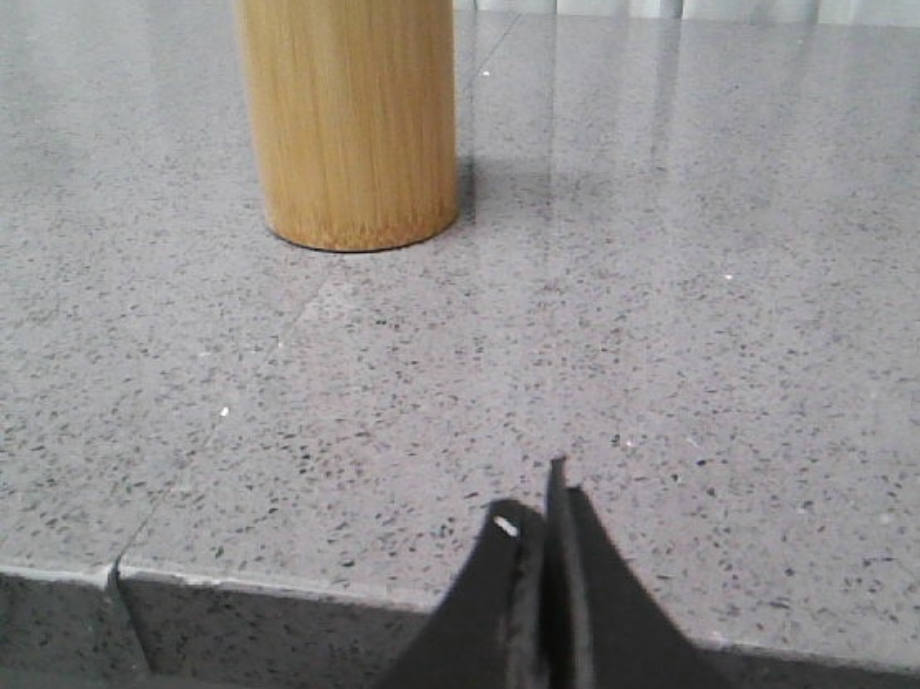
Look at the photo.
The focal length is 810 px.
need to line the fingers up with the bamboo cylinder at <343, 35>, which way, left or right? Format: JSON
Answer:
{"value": "left"}
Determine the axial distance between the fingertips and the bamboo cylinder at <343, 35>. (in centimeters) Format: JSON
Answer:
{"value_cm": 19.8}
